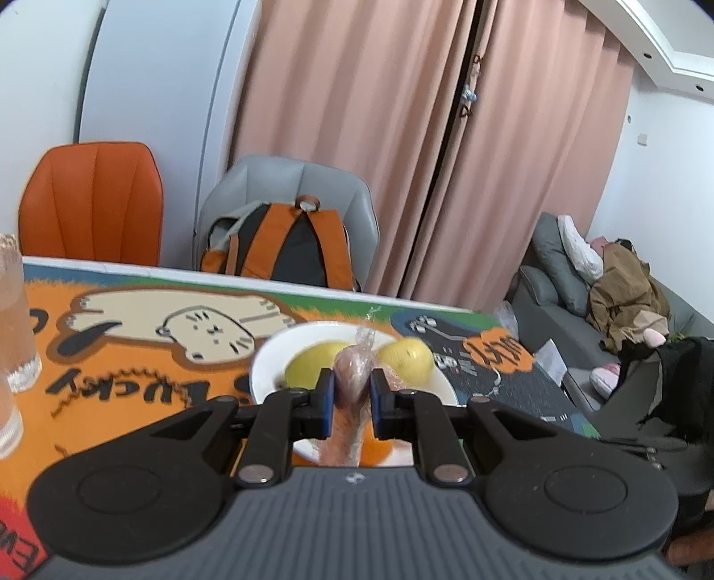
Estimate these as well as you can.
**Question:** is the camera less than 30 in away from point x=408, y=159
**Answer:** No

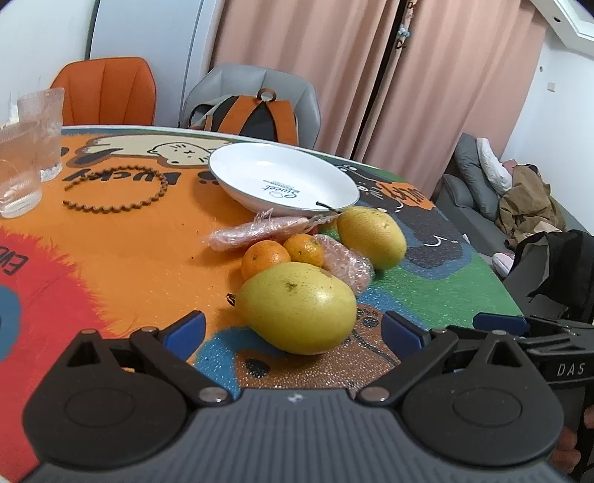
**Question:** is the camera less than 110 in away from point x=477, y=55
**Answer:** Yes

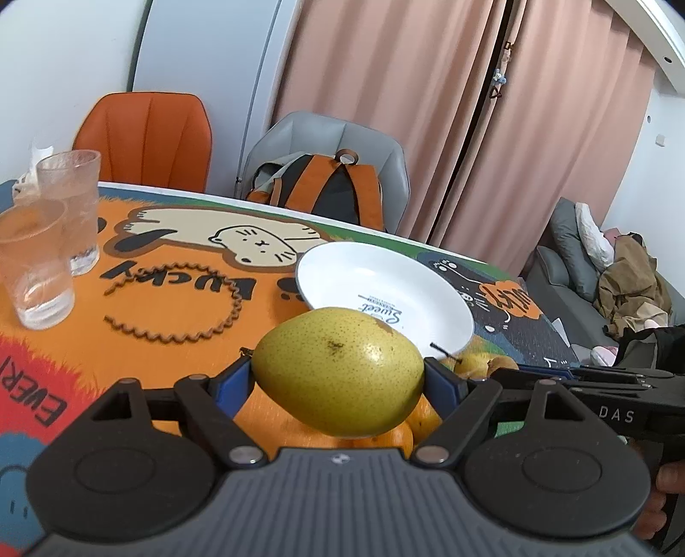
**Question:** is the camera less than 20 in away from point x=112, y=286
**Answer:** Yes

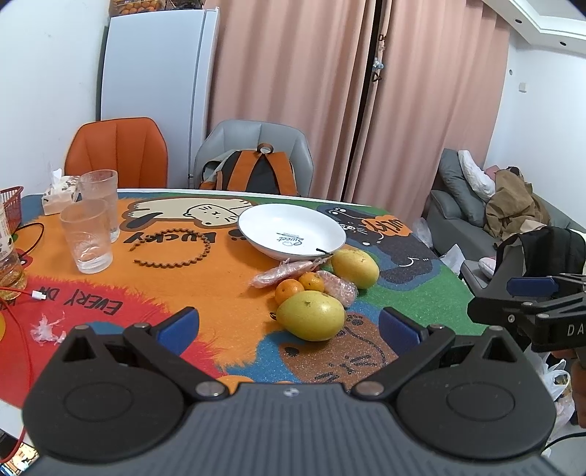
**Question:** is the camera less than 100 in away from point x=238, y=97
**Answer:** Yes

